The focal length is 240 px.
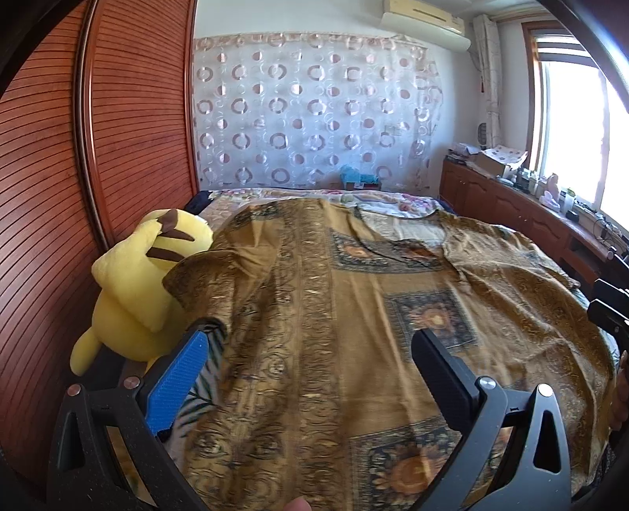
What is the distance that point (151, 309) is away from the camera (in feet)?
1.087

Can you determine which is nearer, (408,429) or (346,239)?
(408,429)

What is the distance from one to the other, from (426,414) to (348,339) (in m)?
0.099

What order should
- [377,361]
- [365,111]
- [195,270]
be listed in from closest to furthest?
[377,361], [195,270], [365,111]

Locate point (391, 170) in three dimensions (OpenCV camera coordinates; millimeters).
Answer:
(708, -801, 1883)

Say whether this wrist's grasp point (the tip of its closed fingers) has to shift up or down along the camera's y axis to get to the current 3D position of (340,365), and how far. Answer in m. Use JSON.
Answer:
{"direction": "down", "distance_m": 0.049}

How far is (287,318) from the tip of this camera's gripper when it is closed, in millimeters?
94

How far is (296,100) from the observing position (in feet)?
5.143

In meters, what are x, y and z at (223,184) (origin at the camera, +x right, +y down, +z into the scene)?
(-0.715, -0.688, 1.915)

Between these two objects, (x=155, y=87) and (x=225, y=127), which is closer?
(x=155, y=87)

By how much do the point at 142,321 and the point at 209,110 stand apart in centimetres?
189.6

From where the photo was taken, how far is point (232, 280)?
0.245 m

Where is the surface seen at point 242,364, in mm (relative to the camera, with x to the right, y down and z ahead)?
(-52, 79, 179)

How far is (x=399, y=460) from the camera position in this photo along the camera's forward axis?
117 millimetres

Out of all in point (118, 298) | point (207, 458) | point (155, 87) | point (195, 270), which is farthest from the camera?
point (155, 87)

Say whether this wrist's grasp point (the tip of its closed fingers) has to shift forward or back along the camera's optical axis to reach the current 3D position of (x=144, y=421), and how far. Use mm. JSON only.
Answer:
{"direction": "back", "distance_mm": 85}

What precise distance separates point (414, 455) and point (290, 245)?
0.256 meters

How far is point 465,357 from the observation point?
18.7 centimetres

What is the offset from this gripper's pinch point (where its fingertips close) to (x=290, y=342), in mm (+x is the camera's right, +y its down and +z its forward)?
(-15, 32, 74)

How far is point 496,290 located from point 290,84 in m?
1.923

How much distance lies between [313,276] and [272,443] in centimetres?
17.5

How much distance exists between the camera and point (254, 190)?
1277 mm

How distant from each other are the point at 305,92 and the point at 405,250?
5.824ft

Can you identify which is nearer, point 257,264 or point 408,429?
point 408,429

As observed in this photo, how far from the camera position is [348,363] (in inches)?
7.58

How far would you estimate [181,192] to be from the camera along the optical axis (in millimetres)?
954

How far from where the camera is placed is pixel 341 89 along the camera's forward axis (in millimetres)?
1526
